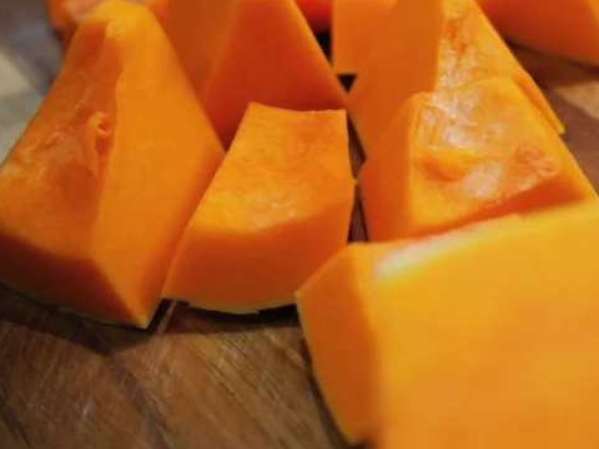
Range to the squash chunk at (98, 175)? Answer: Looks like 21.5 centimeters.
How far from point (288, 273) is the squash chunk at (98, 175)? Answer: 3.4 centimeters or so.
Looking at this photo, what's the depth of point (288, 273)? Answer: Estimated at 21.7 centimeters.
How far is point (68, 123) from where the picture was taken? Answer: Its depth is about 22.8 centimeters.
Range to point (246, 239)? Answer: Around 21.2 centimeters.
